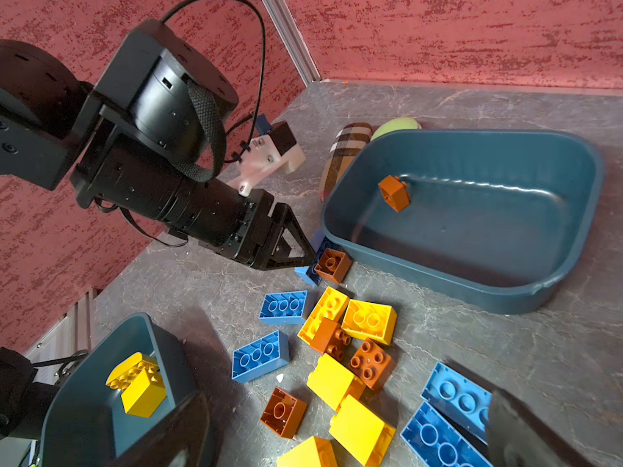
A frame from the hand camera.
(1) If the arm slides the blue brick located at (x=286, y=308) to the left in the image, does that move it toward or away from the blue lego located at (x=456, y=462)?
A: away from B: toward
Solution: A
(2) If you covered the right half of this photo with your hand, would most of the blue lego located at (x=456, y=462) still be visible?
A: no B: yes
Solution: A
(3) If the blue brick located at (x=286, y=308) were perfectly sharp in this shot, would any blur on the blue lego located at (x=456, y=462) come from it being behind the focus or in front of the focus?
A: behind the focus B: in front of the focus
Solution: B
(4) If they were matching objects, which would take up more pixels in this wrist-camera shot, the yellow brick located at (x=360, y=431) or the blue brick located at (x=286, y=308)?
A: the yellow brick B: the blue brick
Solution: A
